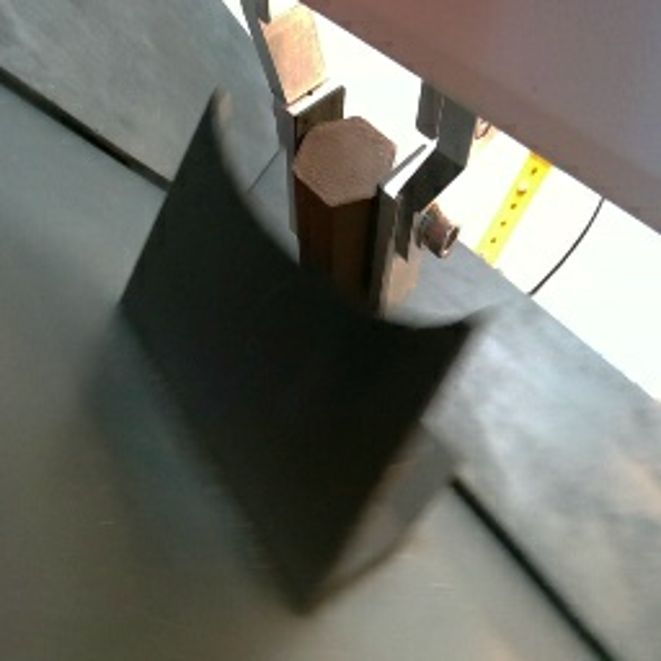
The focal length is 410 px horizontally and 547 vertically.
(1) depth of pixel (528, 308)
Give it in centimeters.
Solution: About 40.9 cm.
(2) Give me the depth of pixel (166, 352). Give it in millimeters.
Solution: About 147 mm.
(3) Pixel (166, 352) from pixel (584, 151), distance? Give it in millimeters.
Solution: About 132 mm.
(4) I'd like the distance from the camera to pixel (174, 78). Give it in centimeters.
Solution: About 39.5 cm.
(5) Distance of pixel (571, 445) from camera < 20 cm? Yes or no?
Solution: No.
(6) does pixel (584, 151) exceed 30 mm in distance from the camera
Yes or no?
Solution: Yes.
